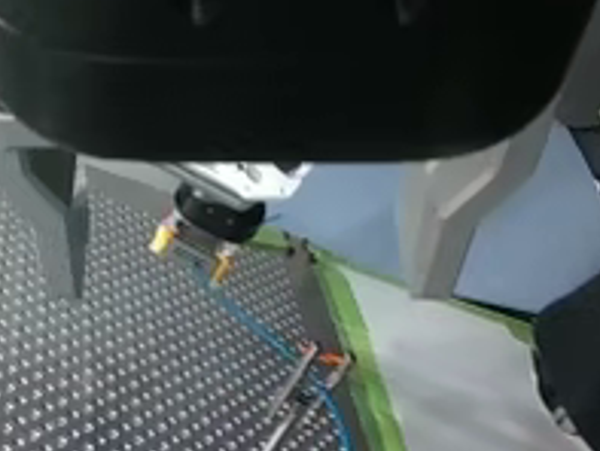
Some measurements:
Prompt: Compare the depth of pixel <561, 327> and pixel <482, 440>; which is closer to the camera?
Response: pixel <482, 440>

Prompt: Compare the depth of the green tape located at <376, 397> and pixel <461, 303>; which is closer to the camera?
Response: the green tape located at <376, 397>

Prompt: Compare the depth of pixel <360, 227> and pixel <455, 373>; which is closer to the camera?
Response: pixel <455, 373>

